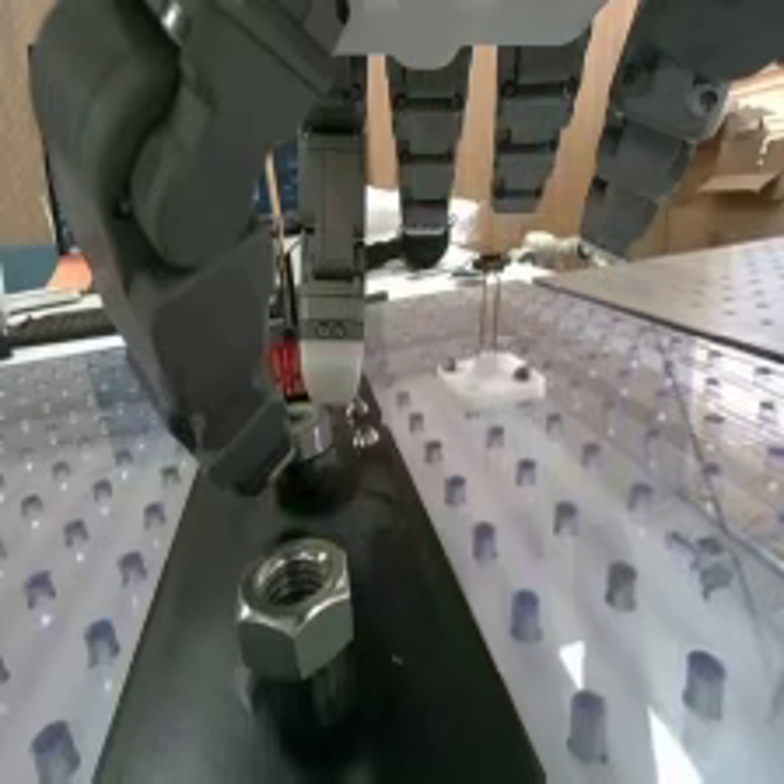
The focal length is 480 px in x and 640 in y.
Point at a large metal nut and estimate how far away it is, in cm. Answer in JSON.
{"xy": [295, 617], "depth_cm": 7.5}
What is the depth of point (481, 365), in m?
0.220
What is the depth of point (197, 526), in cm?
13.3
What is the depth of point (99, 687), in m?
0.103
